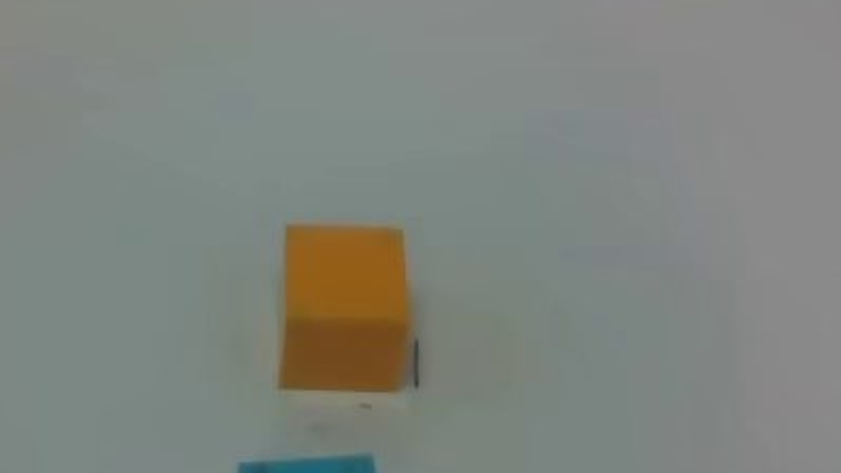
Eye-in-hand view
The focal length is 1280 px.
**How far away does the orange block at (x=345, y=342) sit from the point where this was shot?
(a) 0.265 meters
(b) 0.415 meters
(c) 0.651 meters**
b

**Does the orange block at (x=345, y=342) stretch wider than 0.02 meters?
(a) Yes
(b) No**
a

